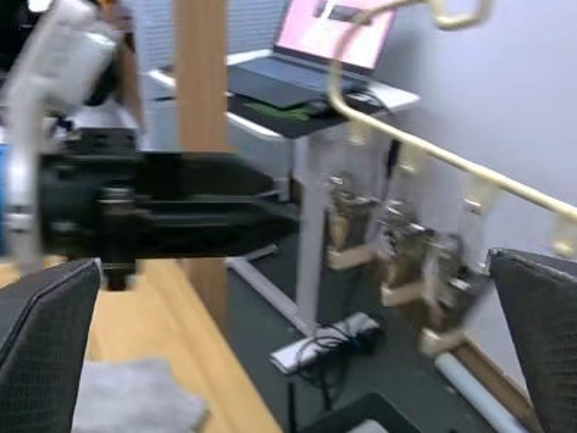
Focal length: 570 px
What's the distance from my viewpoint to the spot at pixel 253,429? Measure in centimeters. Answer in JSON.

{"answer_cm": 41}

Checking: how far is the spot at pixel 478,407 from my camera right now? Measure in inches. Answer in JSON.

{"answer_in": 49}

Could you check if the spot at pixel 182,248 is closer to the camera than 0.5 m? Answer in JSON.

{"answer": true}

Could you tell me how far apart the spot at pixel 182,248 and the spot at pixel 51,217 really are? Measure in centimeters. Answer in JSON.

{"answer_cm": 5}

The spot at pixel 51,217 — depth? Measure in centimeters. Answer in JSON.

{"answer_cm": 22}

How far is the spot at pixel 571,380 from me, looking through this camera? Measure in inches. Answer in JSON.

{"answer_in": 3}

